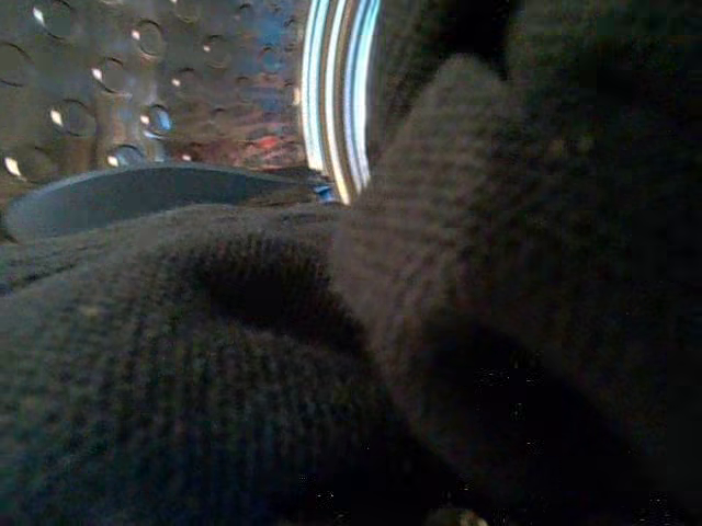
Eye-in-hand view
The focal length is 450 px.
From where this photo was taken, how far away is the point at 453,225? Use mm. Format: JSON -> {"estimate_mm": 65}
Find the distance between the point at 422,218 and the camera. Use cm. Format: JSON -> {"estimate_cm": 6.8}
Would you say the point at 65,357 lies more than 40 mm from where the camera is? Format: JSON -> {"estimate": true}
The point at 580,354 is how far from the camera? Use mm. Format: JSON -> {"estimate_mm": 61}
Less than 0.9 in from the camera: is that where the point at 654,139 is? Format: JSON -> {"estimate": false}
